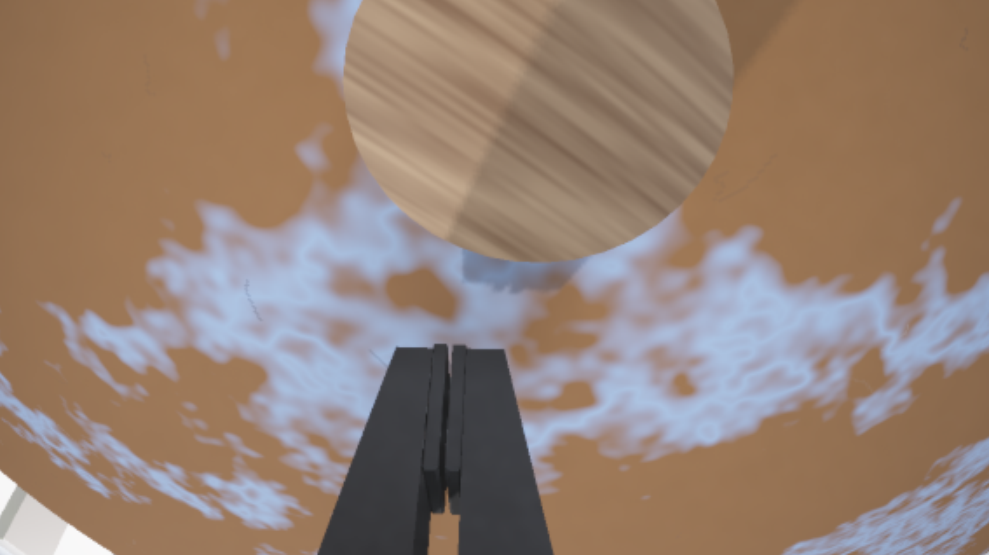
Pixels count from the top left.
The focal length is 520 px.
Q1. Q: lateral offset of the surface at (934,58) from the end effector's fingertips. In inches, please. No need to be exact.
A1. Right 3 in

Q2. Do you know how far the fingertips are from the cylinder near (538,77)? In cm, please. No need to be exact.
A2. About 6 cm

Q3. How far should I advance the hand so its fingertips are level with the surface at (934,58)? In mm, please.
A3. About 8 mm

